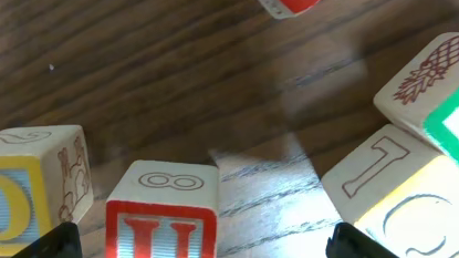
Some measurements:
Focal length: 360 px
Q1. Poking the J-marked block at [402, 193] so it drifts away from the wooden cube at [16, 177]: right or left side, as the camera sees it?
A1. left

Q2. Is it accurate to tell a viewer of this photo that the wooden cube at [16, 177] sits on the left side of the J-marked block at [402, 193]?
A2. yes

